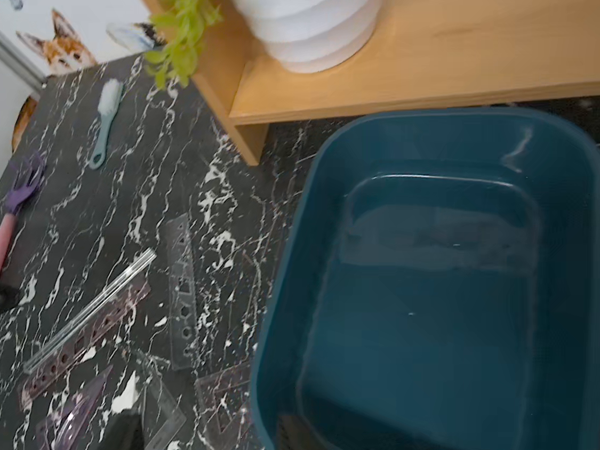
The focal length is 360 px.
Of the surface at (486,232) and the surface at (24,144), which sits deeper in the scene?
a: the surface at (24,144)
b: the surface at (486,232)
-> a
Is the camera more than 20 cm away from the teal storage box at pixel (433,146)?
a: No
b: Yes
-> b
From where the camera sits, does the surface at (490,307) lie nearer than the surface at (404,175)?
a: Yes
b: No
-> a
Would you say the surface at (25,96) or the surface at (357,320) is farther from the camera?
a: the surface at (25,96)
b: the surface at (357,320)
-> a
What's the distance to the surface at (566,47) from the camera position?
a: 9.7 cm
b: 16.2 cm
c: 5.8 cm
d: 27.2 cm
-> d
